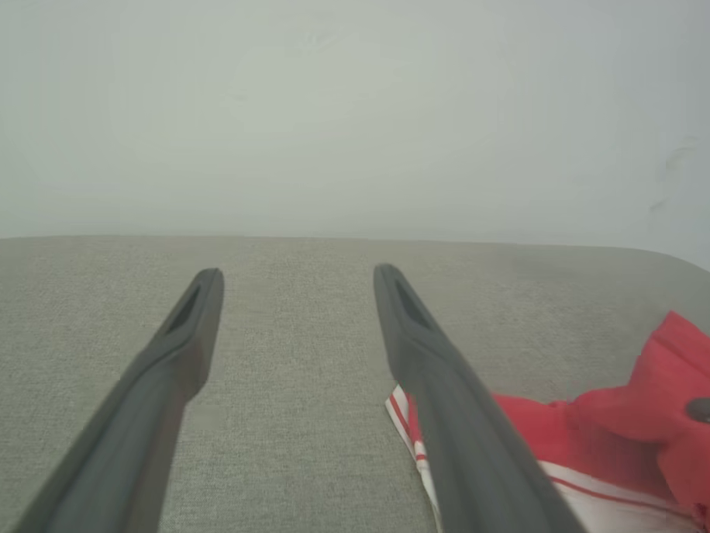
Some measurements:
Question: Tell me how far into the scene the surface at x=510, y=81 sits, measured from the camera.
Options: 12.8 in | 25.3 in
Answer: 25.3 in

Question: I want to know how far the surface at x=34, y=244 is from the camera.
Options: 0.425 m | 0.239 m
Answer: 0.425 m

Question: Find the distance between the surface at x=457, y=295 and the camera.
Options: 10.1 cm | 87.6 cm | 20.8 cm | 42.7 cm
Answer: 42.7 cm

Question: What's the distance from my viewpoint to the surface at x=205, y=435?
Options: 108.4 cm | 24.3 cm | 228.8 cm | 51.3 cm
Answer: 24.3 cm

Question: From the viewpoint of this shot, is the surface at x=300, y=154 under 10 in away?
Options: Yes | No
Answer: No

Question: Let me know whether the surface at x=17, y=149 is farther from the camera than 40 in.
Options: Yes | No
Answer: No

